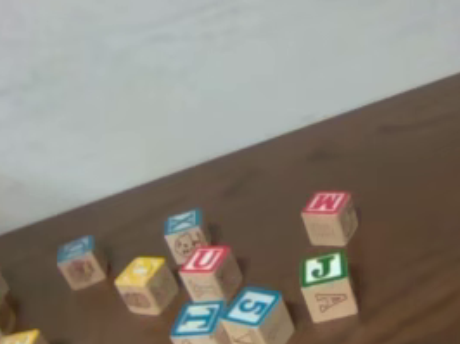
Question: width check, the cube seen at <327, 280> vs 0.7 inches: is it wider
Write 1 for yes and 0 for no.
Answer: 1

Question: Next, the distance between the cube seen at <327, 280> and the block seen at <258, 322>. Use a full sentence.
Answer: In the real scene, the cube seen at <327, 280> and the block seen at <258, 322> are separated by 1.9 inches, point to point.

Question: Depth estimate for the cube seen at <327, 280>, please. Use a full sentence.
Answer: In camera coordinates, the cube seen at <327, 280> has a depth of 13.5 inches.

